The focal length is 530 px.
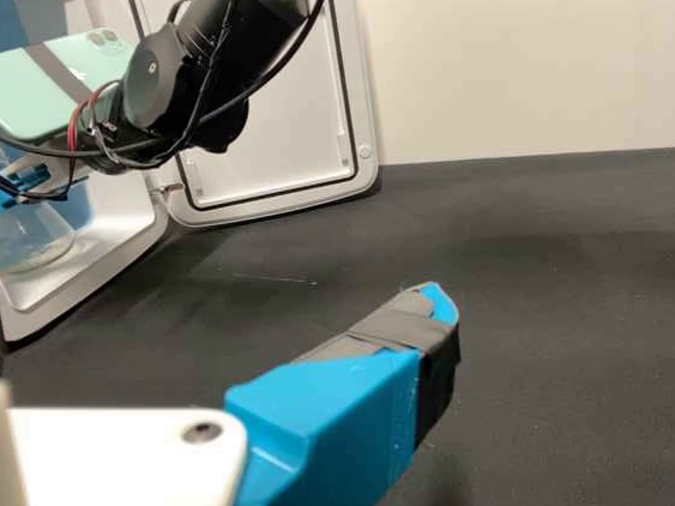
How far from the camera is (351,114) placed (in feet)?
2.02

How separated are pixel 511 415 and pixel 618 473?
0.06m

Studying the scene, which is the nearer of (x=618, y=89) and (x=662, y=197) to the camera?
(x=662, y=197)

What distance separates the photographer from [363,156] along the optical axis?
25.02 inches

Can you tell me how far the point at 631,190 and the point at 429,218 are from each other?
0.21m

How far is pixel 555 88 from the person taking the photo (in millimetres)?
657

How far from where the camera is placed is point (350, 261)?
49.4 centimetres

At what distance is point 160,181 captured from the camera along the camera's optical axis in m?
0.61

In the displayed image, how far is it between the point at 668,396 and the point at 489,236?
0.23m

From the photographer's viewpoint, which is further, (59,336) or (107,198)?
(107,198)

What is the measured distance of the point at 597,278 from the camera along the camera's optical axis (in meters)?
0.40

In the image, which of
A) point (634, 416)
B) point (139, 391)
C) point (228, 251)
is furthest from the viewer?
point (228, 251)

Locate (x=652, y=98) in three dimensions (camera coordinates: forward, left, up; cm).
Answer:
(63.9, -37.9, 18.5)

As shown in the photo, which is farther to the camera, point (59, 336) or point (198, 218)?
point (198, 218)

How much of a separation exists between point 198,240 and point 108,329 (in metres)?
0.18

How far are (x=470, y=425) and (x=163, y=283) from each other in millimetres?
335

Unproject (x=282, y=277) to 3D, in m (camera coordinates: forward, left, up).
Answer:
(0.488, 0.050, -0.022)

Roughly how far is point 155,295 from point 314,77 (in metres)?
0.29

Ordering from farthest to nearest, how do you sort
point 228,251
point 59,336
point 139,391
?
point 228,251, point 59,336, point 139,391

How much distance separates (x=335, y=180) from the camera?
25.12 inches

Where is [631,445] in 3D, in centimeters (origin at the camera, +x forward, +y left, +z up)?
(26.1, -14.3, -9.3)

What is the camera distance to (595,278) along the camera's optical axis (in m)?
0.40

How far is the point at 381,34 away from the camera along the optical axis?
682 millimetres
